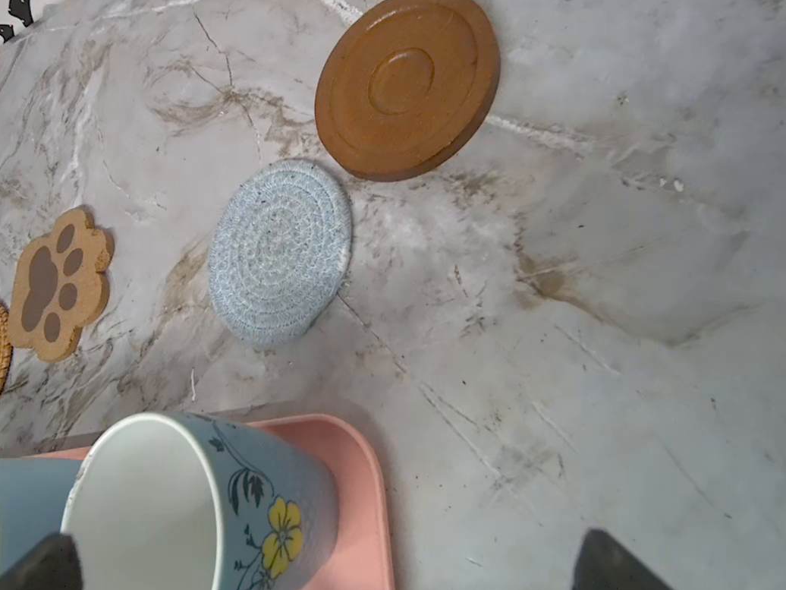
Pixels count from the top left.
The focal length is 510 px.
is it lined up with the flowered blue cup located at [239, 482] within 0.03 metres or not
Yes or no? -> no
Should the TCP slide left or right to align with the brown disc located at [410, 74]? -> right
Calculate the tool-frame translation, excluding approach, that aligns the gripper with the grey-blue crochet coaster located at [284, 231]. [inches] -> 0.8 to the left / 1.3 down
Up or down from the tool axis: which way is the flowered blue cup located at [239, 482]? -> down
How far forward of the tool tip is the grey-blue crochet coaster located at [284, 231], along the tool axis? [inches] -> 8.7
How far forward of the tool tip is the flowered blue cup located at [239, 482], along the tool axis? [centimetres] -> 6.3
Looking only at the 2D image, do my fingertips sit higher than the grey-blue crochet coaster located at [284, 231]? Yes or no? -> no
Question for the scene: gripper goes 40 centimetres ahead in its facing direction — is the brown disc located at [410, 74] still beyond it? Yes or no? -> no
